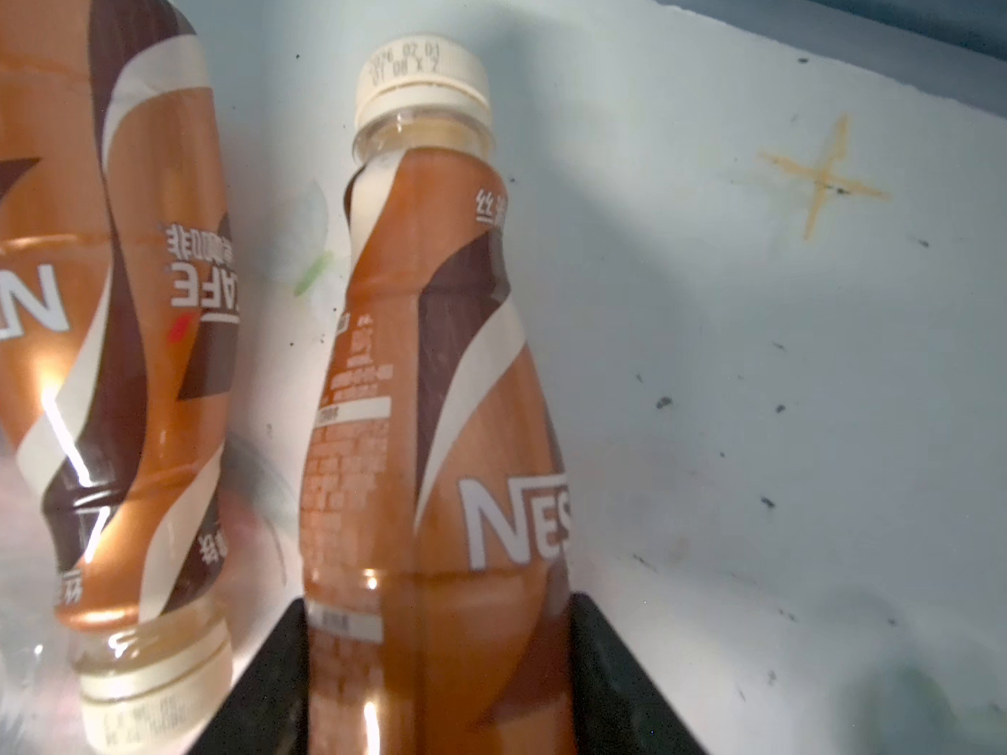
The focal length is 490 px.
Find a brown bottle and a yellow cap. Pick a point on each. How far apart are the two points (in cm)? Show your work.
Brown bottle: pixel (433, 483), depth ~ 7.1 cm
Yellow cap: pixel (419, 70), depth ~ 9.8 cm
Offset in the image plane ~ 7.1 cm
Depth offset = 9.8 - 7.1 = 2.7 cm
Distance = sqrt(offset in the image plane**2 + depth offset**2) = sqrt(7.1**2 + 2.7**2) = 7.6 cm
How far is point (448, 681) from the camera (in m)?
0.06
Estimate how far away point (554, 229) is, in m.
0.14
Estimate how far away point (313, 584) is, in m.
0.07
